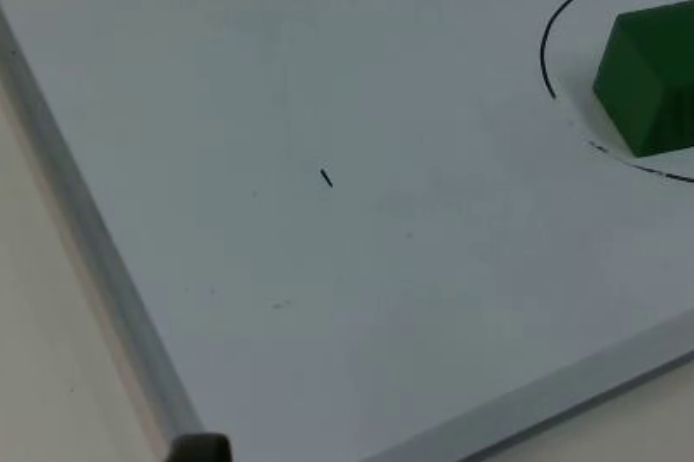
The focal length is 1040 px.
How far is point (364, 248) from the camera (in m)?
0.483
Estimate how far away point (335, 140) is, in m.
0.527
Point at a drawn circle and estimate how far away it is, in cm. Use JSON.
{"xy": [684, 176], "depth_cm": 50.2}
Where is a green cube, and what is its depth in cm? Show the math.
Position in the image: (681, 74)
Endpoints: (664, 7), (693, 146)
Size in pixels = √((693 − 664)² + (146 − 7)²) = 142 px
Physical size ≈ 6.8 cm
Distance = focal length × physical size ÷ size in pixels = 1040 × 6.8 ÷ 142 = 49.8 cm
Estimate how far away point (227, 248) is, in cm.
48.7
